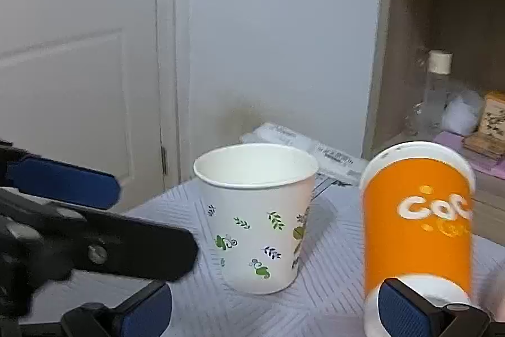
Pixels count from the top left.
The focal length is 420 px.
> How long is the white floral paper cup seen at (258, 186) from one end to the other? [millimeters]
about 99 mm
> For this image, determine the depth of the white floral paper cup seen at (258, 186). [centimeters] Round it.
about 23 cm
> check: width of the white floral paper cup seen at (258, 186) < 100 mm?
yep
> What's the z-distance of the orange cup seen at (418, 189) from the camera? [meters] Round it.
about 0.26 m
